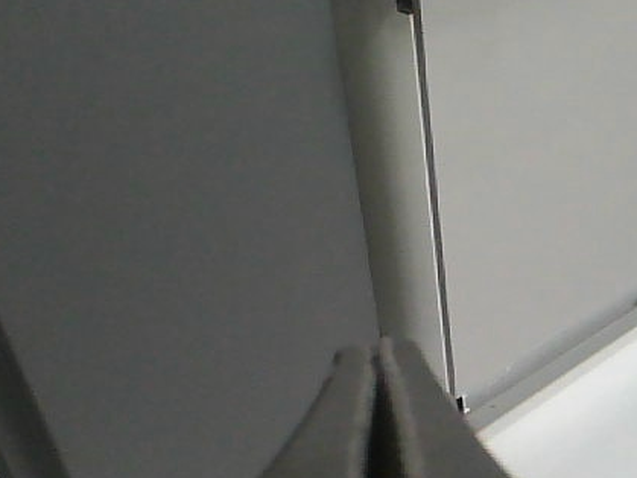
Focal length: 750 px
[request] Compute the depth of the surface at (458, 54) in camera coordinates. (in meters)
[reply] Relative to the camera, the surface at (458, 54) sits at a depth of 0.931 meters.
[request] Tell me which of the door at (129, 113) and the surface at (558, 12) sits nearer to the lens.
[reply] Between the door at (129, 113) and the surface at (558, 12), the lens is nearest to the door at (129, 113).
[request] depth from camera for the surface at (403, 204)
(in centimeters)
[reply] The camera is separated from the surface at (403, 204) by 104.0 centimeters.
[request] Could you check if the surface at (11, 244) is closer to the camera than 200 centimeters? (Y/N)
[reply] Y
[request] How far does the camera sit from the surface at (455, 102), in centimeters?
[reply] The estimated depth of the surface at (455, 102) from the camera is 97.0 centimeters.
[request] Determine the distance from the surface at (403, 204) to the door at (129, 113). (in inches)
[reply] From the surface at (403, 204) to the door at (129, 113) it is 18.5 inches.
